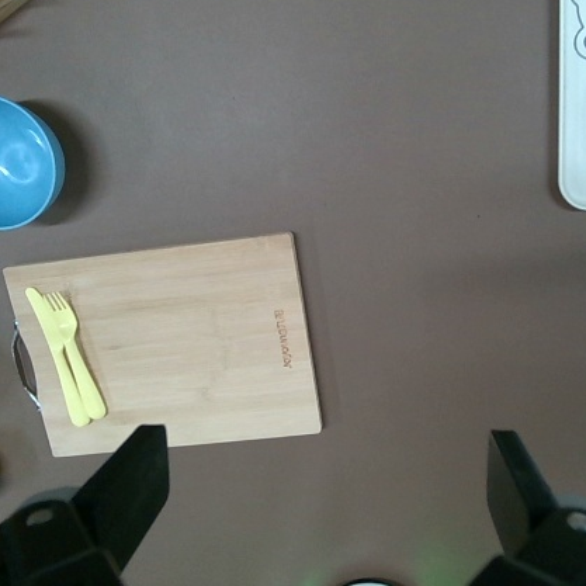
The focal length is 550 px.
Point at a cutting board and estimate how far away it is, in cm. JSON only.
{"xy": [194, 332], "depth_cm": 61.5}
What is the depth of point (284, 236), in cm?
58.9
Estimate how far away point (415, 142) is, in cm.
57.8
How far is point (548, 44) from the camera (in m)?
0.554
